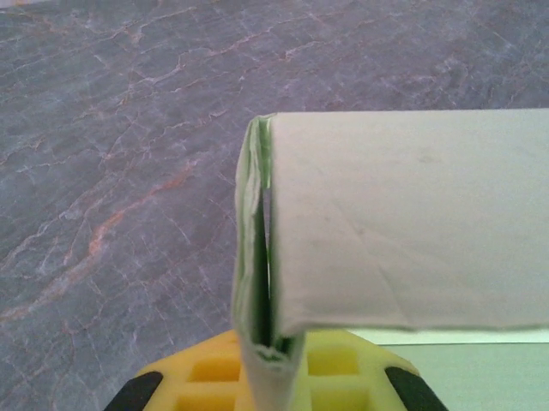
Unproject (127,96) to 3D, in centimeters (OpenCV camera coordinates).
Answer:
(-11.3, -8.7, 26.5)

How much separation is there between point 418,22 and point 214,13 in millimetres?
198

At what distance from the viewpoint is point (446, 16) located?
33.1 cm

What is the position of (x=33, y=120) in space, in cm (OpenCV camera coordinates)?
(-17.7, -6.4, 25.0)

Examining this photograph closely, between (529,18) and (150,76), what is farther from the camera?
(529,18)

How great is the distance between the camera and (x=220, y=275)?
196 mm

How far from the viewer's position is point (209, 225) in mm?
211

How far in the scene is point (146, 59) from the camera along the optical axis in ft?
0.941

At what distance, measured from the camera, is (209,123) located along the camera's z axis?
25.3 cm

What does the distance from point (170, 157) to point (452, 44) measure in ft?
0.900

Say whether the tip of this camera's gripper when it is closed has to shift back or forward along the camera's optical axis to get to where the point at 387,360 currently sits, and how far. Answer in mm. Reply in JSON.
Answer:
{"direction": "back", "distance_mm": 28}

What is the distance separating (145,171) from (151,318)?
0.099 m

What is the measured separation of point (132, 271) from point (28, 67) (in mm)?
213

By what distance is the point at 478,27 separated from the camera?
323 millimetres

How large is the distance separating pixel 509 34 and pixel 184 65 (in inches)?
12.07

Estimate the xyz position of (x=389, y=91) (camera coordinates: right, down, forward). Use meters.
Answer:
(0.097, -0.095, 0.276)

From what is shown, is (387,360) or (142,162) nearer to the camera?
(387,360)

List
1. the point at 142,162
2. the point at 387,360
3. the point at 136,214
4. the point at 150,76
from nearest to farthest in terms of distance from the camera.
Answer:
the point at 387,360
the point at 136,214
the point at 142,162
the point at 150,76

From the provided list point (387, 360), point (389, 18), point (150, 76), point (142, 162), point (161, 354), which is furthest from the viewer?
point (389, 18)

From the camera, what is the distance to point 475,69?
29.2 cm

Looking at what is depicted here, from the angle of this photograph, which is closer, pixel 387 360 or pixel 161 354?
pixel 387 360

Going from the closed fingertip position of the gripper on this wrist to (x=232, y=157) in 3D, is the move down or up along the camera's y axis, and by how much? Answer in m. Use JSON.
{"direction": "up", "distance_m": 0.069}

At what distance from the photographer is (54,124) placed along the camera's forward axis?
24.8cm

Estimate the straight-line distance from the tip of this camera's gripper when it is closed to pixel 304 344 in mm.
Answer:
21

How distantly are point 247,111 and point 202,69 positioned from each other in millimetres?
61

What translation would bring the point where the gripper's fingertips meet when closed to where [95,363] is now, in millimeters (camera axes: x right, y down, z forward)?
(-91, 46, 77)

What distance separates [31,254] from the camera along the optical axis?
0.651ft
